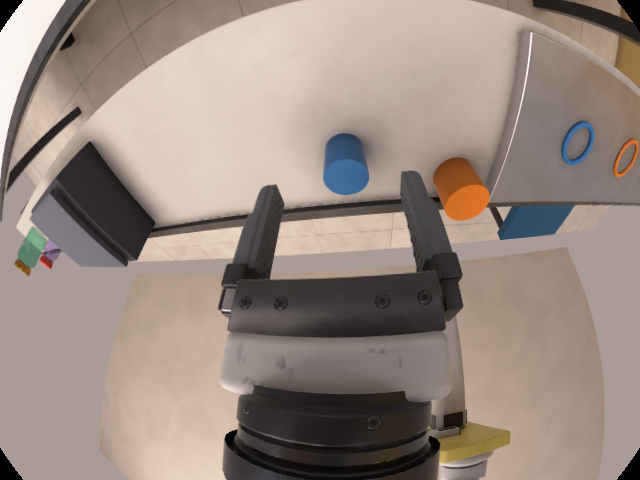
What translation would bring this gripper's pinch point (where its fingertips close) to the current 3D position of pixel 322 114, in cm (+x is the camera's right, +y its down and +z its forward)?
(-0.9, -5.7, 1.5)

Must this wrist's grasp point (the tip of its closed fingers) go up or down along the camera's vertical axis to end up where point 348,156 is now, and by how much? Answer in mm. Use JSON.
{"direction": "up", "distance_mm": 22}

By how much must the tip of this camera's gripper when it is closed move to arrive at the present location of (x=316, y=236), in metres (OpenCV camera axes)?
(-0.032, 0.008, 1.261)

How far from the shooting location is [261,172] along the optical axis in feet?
0.610

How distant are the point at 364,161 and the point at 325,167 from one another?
0.026 meters

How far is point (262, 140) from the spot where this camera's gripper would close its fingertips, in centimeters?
7.9

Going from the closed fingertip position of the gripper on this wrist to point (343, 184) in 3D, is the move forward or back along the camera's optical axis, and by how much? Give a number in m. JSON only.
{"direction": "forward", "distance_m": 0.022}

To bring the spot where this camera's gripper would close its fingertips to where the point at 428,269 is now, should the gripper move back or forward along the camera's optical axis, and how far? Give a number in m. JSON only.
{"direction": "back", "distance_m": 0.040}

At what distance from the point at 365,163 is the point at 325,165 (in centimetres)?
2.6

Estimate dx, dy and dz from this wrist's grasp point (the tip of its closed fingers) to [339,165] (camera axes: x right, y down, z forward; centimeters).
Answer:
(0.1, -1.6, 1.0)

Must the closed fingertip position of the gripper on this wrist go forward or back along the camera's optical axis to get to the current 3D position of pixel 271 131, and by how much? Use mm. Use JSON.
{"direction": "forward", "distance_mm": 27}

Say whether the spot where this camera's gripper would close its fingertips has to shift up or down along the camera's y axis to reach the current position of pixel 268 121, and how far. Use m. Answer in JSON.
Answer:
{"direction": "up", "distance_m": 0.055}

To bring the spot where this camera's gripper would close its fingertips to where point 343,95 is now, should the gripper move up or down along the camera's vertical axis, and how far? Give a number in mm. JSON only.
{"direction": "up", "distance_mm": 65}

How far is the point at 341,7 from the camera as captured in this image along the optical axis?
0.081m

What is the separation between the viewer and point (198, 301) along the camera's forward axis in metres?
1.778

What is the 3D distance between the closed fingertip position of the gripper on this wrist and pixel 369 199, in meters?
0.086

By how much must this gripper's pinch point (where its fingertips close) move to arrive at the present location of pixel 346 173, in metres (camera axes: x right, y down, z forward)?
(0.006, -0.013, 0.015)

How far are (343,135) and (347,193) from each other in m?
0.042

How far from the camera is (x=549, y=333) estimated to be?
3.241ft

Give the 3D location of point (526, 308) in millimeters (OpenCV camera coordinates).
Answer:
(1534, 509, 1166)
